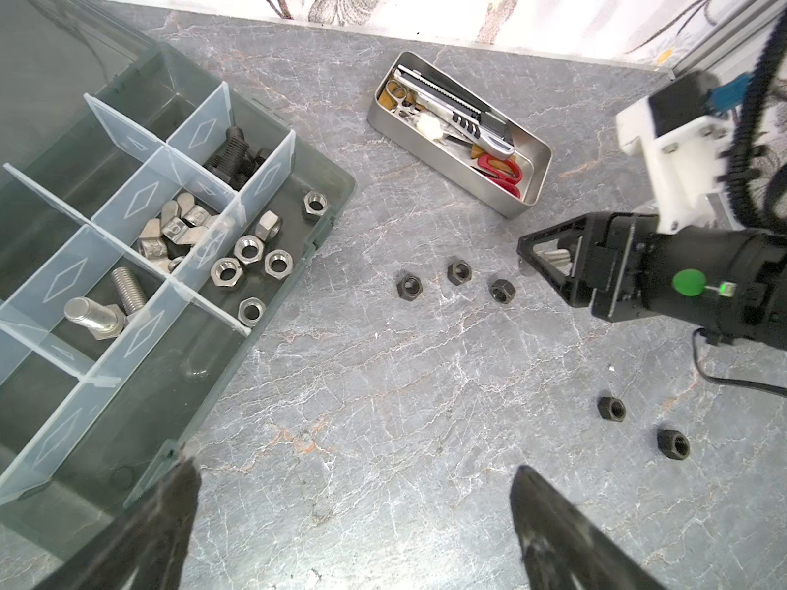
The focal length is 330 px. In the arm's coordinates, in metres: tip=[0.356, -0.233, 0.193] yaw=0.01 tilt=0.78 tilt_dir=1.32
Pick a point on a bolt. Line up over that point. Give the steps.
Bolt: pixel (132, 296)
Spot straight below the gripper: (294, 426)
Error right in the picture ~ -0.125 m
Error up in the picture ~ 0.089 m
Picture right, in the arm's axes = (cos(yaw), sin(yaw)) = (cos(0.01), sin(0.01)) = (1.000, 0.010)
Picture up, in the arm's axes = (-sin(yaw), cos(yaw)) = (-0.010, 1.000)
Move = error right * picture right + error up * picture up = -0.125 * (1.000, 0.010) + 0.089 * (-0.010, 1.000) = (-0.126, 0.088) m
Target = tip + move = (0.356, -0.233) + (-0.126, 0.088) = (0.230, -0.145) m
Distance to move = sqrt((-0.126)**2 + 0.088**2) = 0.154 m
Lined up before the move (within 0.02 m)? 0.154 >= 0.02, so no
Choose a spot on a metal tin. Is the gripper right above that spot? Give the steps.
Metal tin: pixel (532, 152)
Spot straight below the gripper: (294, 426)
Error right in the picture ~ 0.260 m
Error up in the picture ~ 0.273 m
Picture right, in the arm's axes = (cos(yaw), sin(yaw)) = (cos(0.01), sin(0.01)) = (1.000, 0.010)
Picture up, in the arm's axes = (-sin(yaw), cos(yaw)) = (-0.010, 1.000)
Move = error right * picture right + error up * picture up = 0.260 * (1.000, 0.010) + 0.273 * (-0.010, 1.000) = (0.257, 0.276) m
Target = tip + move = (0.356, -0.233) + (0.257, 0.276) = (0.613, 0.043) m
Distance to move = sqrt(0.257**2 + 0.276**2) = 0.377 m
Lined up (within 0.02 m)? 0.377 >= 0.02, so no
